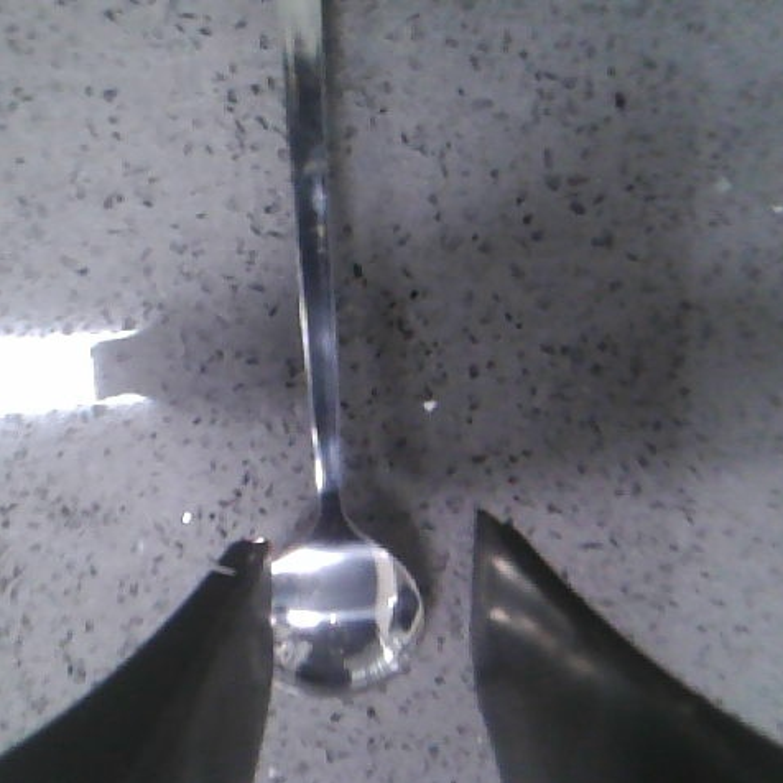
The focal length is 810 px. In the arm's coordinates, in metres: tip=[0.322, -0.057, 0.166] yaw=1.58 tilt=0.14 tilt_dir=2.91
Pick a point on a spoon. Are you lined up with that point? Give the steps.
Spoon: pixel (346, 601)
Going straight down, the gripper lands at: (370, 470)
Error right in the image ≈ -0.006 m
Error up in the image ≈ -0.029 m
Image right, in the arm's axes = (cos(yaw), sin(yaw)) = (cos(1.58), sin(1.58)) = (-0.009, 1.000)
Image up, in the arm's axes = (-sin(yaw), cos(yaw)) = (-1.000, -0.009)
Move = error right · image right + error up · image up = -0.006 · (-0.009, 1.000) + (-0.029) · (-1.000, -0.009) = (0.029, -0.006) m
Goal = tip + move = (0.322, -0.057) + (0.029, -0.006) = (0.351, -0.063) m
Distance to move = √(0.029² + (-0.006)²) = 0.030 m
Lined up (within 0.02 m)? 0.030 ≥ 0.02, so no
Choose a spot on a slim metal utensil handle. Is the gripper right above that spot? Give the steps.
Slim metal utensil handle: pixel (321, 402)
Going straight down, the gripper lands at: (370, 470)
Error right in the image ≈ -0.009 m
Error up in the image ≈ 0.016 m
Image right, in the arm's axes = (cos(yaw), sin(yaw)) = (cos(1.58), sin(1.58)) = (-0.009, 1.000)
Image up, in the arm's axes = (-sin(yaw), cos(yaw)) = (-1.000, -0.009)
Move = error right · image right + error up · image up = -0.009 · (-0.009, 1.000) + 0.016 · (-1.000, -0.009) = (-0.016, -0.009) m
Goal = tip + move = (0.322, -0.057) + (-0.016, -0.009) = (0.306, -0.066) m
Distance to move = √((-0.016)² + (-0.009)²) = 0.018 m
Lined up (within 0.02 m)? 0.018 < 0.02, so yes
